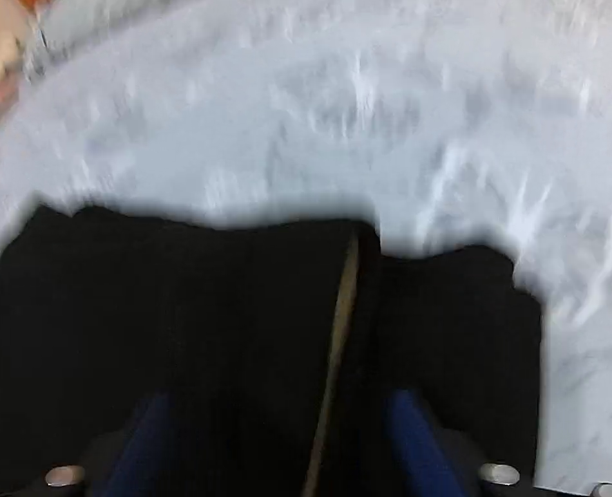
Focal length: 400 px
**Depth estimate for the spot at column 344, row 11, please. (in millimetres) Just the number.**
390

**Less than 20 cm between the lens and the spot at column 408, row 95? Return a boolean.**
false

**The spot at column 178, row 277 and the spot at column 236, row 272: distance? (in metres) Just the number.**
0.034

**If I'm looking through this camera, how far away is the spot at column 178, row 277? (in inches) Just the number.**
8.0

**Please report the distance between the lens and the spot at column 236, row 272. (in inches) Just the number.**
7.7

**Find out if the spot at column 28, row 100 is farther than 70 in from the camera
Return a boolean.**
false

